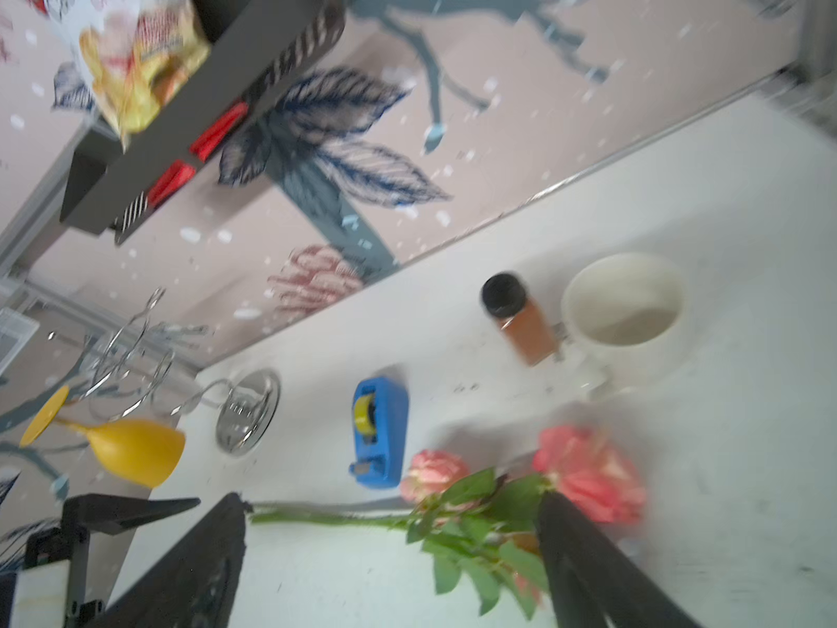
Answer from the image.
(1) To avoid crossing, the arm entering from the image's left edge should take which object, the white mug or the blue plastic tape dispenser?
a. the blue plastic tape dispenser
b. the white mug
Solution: a
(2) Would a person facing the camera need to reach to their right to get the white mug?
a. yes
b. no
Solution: b
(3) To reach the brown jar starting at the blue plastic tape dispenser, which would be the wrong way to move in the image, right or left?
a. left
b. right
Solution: a
